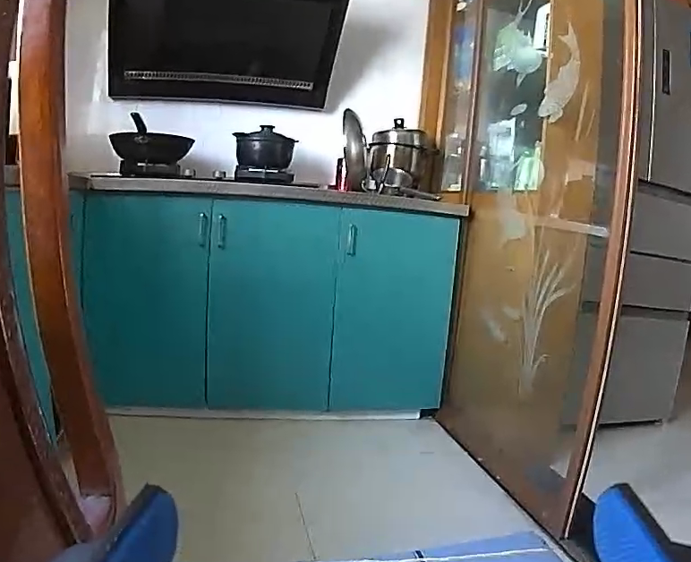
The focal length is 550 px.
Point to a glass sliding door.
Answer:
(541, 230)

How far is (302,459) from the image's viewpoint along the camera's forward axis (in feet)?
5.175

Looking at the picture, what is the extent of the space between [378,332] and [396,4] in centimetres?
149.0

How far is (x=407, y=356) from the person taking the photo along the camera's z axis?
1.920m

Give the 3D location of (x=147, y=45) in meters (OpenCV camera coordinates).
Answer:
(-0.768, -0.921, 1.896)

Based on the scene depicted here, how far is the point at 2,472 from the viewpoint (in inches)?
8.35

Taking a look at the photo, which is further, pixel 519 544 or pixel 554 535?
pixel 554 535

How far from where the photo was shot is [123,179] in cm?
162.8

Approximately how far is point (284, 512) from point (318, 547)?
0.551ft

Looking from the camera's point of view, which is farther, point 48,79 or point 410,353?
point 410,353

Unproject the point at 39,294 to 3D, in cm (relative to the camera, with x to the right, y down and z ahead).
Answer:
(-21.2, 0.5, 34.0)

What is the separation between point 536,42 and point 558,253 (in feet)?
2.223

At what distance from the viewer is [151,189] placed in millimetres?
1652

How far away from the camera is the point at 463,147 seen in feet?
6.616

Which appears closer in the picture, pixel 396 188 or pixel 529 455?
pixel 529 455

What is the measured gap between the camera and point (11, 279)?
25.4 centimetres

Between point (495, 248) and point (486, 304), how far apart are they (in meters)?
0.185

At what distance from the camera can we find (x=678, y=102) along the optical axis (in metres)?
1.840
